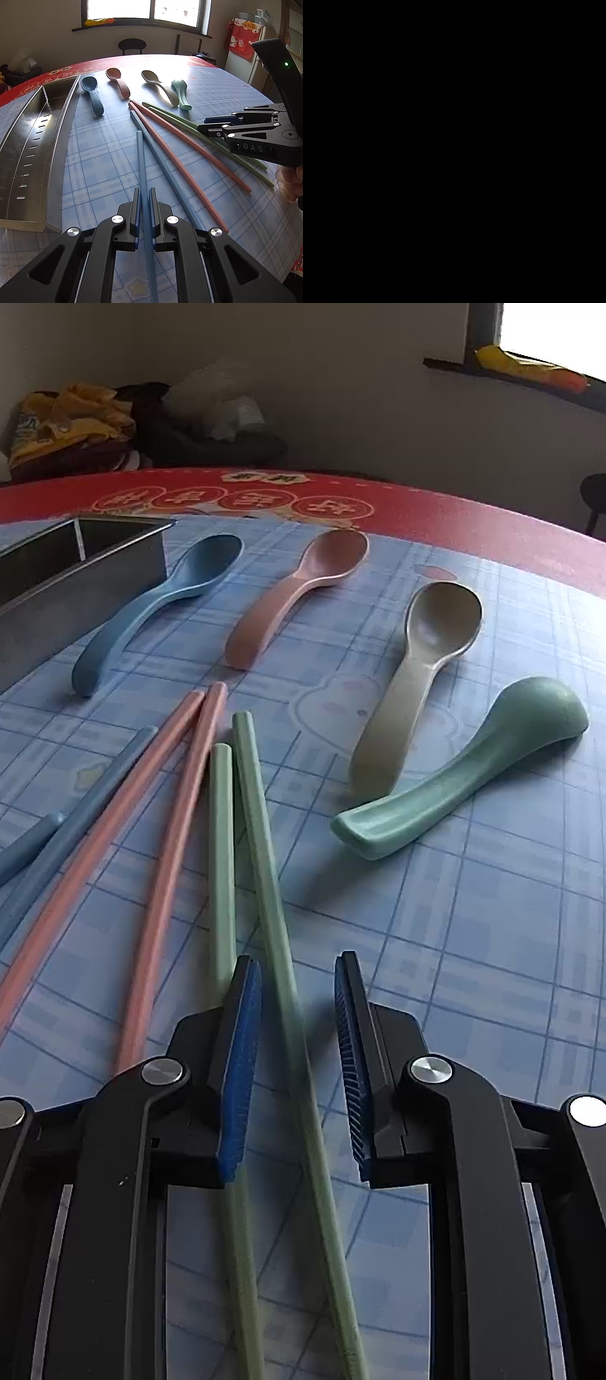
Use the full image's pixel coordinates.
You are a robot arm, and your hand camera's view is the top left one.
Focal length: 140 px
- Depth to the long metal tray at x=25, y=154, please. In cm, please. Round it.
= 14
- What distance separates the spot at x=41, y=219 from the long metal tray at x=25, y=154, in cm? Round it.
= 14
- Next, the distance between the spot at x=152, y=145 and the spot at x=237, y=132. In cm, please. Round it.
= 10
